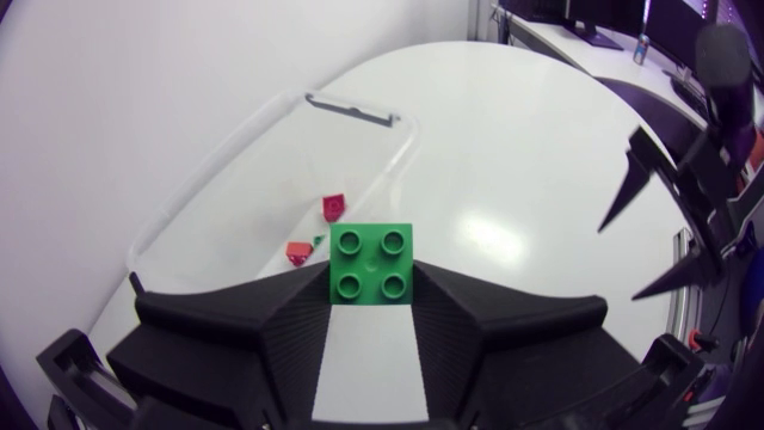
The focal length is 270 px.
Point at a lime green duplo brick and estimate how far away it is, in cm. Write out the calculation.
Position in the image: (373, 246)
Opposite edges: (331, 263), (412, 263)
Apparent size = 412 − 331 = 81 px
Actual size ≈ 3.1 cm
Distance from the camera = focal length × actual size ÷ apparent size = 270 × 3.1 ÷ 81 = 10.3 cm
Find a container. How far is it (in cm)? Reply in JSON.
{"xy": [322, 145], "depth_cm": 36.0}
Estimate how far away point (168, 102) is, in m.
0.35
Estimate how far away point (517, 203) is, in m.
0.37
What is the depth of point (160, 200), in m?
0.41
